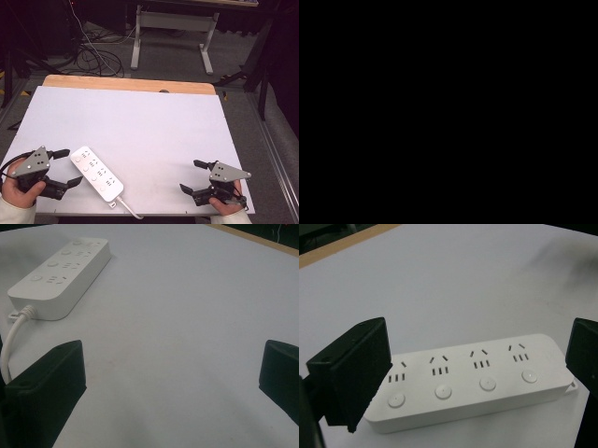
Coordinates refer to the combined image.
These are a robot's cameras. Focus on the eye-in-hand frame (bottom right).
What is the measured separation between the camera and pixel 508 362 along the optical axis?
20.5 centimetres

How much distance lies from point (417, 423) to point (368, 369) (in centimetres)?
12.9

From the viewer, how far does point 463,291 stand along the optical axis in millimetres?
340

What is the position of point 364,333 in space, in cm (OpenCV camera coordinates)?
(-3.3, -0.1, 8.2)

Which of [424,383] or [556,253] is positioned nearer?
[424,383]

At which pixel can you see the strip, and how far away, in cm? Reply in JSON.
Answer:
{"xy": [466, 383], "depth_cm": 19.3}

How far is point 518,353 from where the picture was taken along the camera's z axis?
0.211 metres

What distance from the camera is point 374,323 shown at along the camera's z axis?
9.1cm

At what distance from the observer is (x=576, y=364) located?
87 millimetres

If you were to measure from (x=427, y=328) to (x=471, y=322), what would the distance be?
0.063 m

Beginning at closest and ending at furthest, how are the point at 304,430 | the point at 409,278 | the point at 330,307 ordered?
1. the point at 304,430
2. the point at 330,307
3. the point at 409,278

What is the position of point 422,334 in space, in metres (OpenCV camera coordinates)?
(-0.034, -0.002, 0.280)

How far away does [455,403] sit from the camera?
0.180 metres

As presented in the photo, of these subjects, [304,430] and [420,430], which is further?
[420,430]

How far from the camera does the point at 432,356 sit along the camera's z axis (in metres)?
0.216

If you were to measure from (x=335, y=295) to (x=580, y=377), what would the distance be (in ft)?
1.226

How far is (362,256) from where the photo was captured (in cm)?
44.1

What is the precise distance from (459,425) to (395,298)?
226 mm
